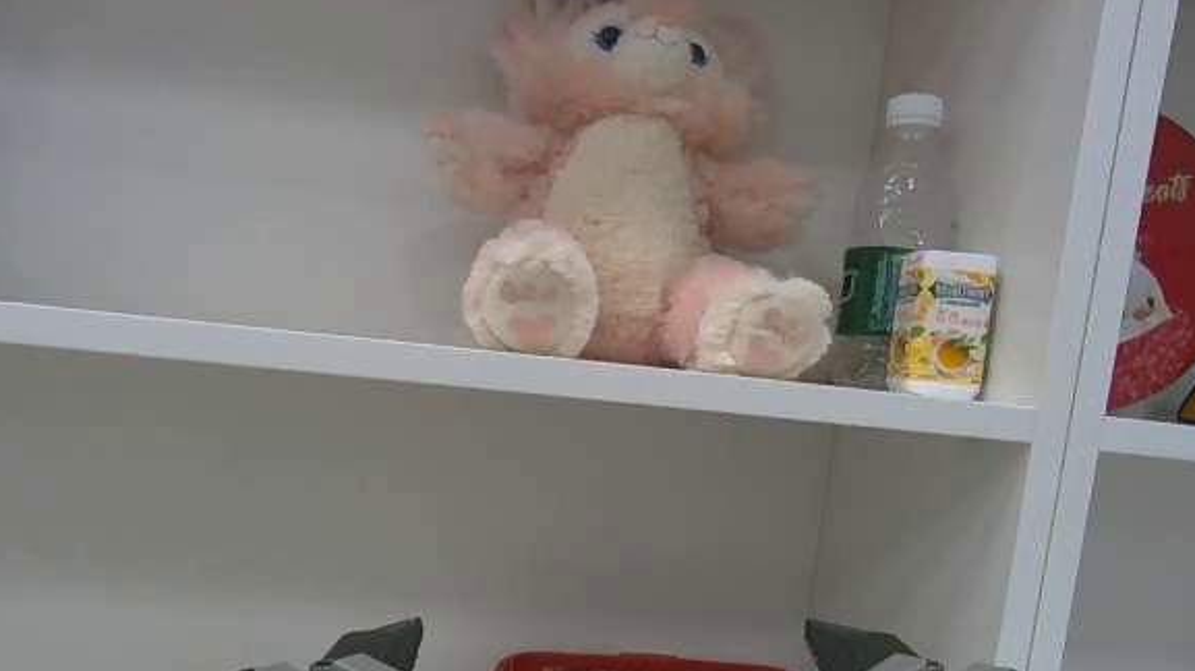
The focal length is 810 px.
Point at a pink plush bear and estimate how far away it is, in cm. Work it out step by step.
Position in the image: (624, 189)
Opposite edges: (450, 178), (808, 178)
Size in the image = 808 - 450 = 358 px
Actual size ≈ 22.5 cm
Depth = focal length × actual size / size in the image = 810 × 22.5 / 358 = 50.9 cm
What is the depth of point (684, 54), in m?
0.49
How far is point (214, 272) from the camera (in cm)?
58.8
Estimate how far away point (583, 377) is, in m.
0.38
